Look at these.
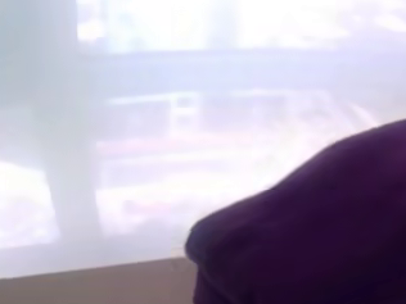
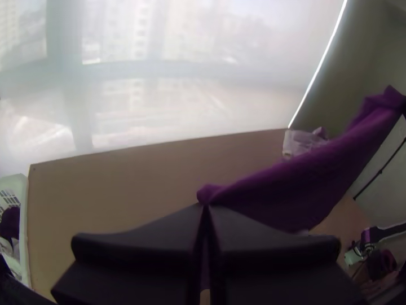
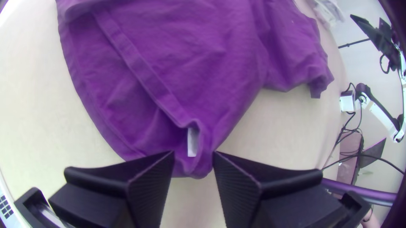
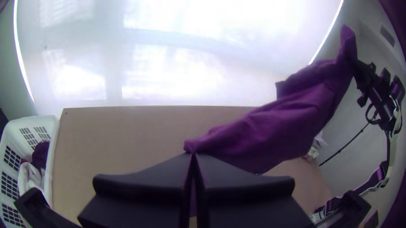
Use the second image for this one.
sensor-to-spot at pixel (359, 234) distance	54.6 centimeters
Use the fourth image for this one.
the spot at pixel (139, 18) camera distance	43.3 centimeters
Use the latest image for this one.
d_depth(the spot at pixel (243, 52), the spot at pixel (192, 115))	13.4 centimeters
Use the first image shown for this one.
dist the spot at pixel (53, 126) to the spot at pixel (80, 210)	19.0 centimeters
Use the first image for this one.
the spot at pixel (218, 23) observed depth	67.5 centimeters
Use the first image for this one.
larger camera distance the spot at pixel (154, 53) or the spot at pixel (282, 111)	the spot at pixel (282, 111)
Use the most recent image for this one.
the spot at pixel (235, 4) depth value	47.4 centimeters
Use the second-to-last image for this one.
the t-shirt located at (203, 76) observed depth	15.0 centimeters
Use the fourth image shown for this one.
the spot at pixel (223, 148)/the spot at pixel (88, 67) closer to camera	the spot at pixel (223, 148)
